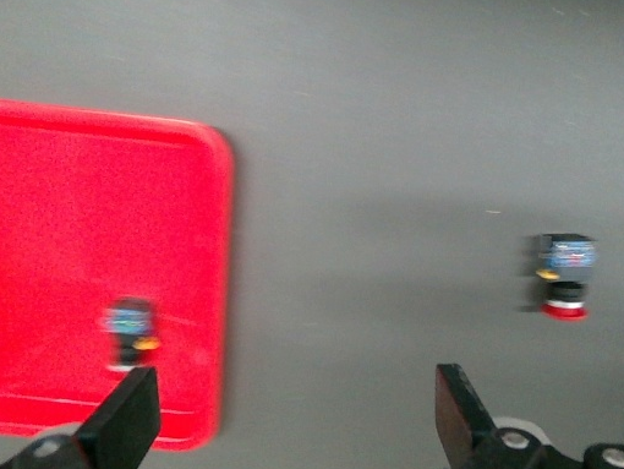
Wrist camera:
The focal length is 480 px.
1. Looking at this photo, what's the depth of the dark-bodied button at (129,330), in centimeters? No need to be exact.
Around 46 cm.
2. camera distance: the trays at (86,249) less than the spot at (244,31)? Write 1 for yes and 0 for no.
0
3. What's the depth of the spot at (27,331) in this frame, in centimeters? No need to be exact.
The spot at (27,331) sits about 49 cm away.
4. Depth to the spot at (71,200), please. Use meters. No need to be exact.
That's 0.45 m.
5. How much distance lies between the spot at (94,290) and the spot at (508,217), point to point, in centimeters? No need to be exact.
About 41 cm apart.
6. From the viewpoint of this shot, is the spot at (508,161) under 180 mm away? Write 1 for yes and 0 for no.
0
